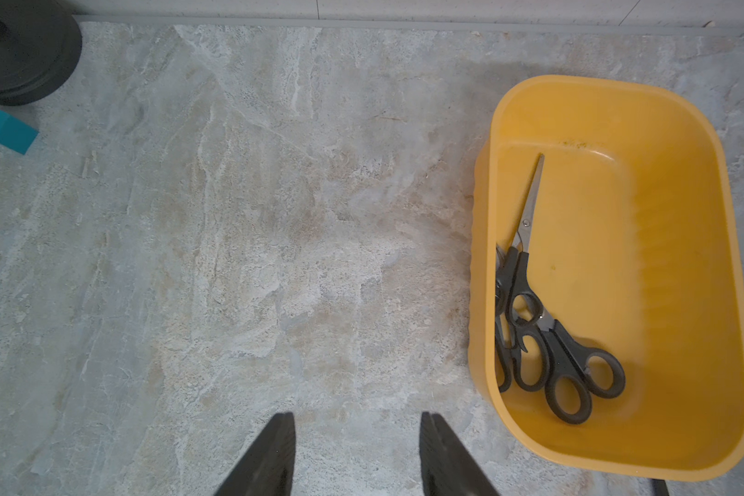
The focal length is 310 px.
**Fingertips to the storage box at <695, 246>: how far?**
I estimate 28 cm.

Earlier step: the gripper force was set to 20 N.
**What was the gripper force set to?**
The gripper force was set to 20 N.

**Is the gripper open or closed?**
It's open.

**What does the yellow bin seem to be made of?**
Plastic, by the look of it.

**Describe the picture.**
A yellow bin holding dark-handled scissors sits on a mottled grey surface, with two dark gripper fingers at the bottom edge and a dark round object and a teal item at the upper left.

